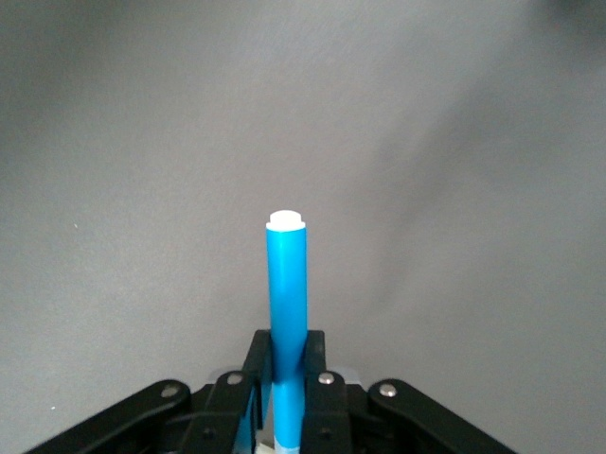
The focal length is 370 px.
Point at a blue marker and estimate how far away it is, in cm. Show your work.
Pixel: (287, 274)
Edge pixels: (271, 331), (307, 331)
Size in pixels = 307 − 271 = 36 px
Physical size ≈ 1.4 cm
Depth = focal length × physical size / size in pixels = 370 × 1.4 / 36 = 14.4 cm
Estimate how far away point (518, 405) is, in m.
0.34
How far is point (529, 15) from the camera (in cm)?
28.4
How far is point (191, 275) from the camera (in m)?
0.30
